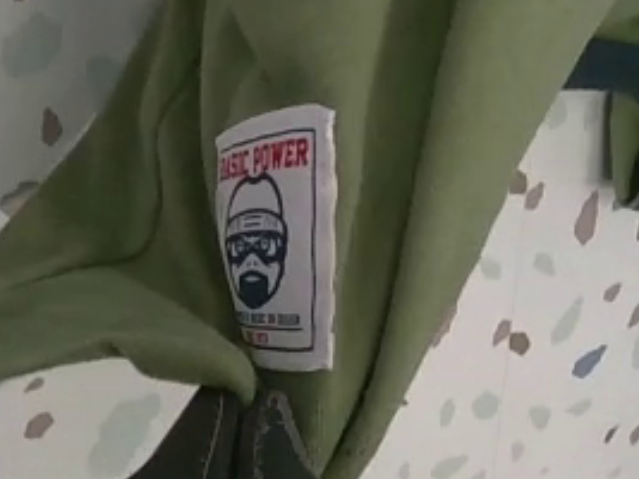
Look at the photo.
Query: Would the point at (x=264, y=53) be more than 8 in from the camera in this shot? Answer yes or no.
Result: no
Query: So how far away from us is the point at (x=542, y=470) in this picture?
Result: around 15.3 in
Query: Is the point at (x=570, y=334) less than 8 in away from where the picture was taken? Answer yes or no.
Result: no
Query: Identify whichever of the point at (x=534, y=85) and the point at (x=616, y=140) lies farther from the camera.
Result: the point at (x=616, y=140)
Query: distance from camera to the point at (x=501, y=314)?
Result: around 13.3 in
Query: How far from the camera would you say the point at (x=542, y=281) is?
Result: around 13.6 in
